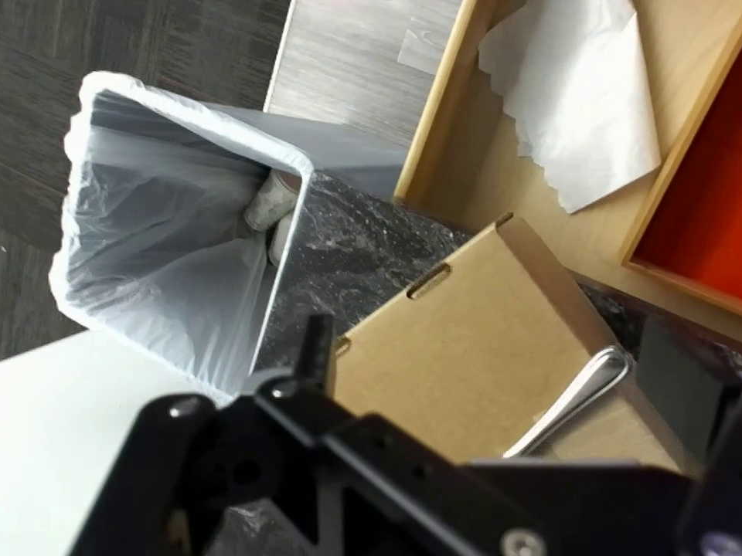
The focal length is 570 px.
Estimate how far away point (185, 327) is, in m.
0.85
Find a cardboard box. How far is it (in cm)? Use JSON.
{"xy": [468, 354], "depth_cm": 38.2}
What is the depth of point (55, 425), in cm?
98.5
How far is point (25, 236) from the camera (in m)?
1.90
